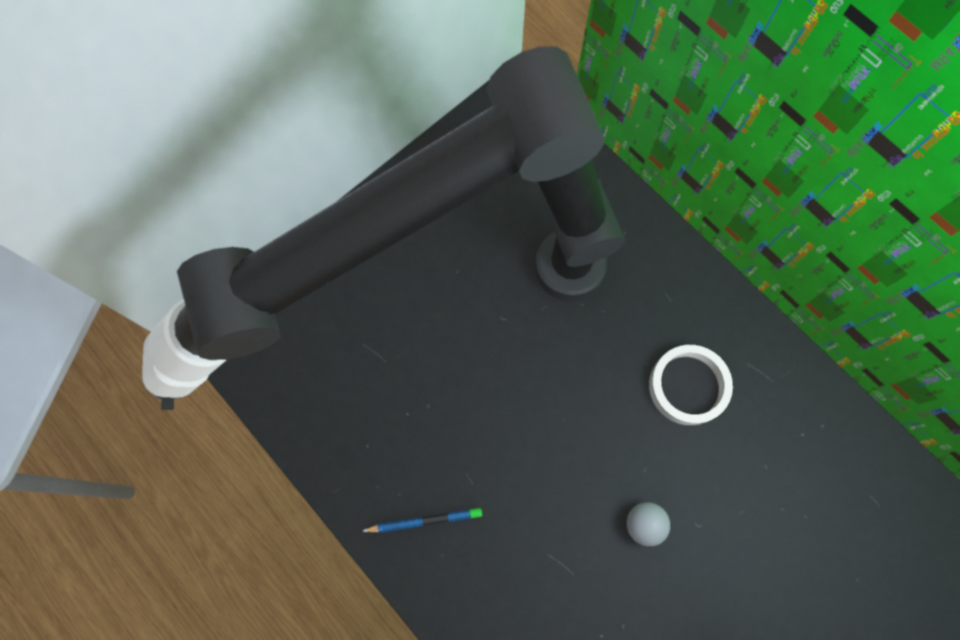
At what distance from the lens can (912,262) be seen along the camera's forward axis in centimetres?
95.3

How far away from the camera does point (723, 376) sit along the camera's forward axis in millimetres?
890

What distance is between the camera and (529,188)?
984mm

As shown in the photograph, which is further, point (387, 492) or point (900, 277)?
point (900, 277)

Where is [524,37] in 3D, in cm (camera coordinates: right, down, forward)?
(11.2, -71.0, 187.9)

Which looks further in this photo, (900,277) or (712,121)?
(712,121)

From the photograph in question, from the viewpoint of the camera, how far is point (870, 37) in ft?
2.533

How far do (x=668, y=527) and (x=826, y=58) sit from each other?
21.76 inches

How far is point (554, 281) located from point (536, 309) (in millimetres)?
48

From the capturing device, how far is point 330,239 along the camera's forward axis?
0.571 meters

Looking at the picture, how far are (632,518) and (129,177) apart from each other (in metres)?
0.620

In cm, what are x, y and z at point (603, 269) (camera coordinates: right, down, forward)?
(15.1, -6.2, 91.6)

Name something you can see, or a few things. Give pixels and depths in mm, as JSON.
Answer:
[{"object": "pencil", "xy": [425, 520], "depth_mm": 864}]

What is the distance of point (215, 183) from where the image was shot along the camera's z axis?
76.8 cm

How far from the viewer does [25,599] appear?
1.535m

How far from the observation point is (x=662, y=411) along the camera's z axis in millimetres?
895

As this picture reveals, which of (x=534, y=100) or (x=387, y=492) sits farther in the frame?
(x=387, y=492)

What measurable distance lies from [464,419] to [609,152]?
404 millimetres
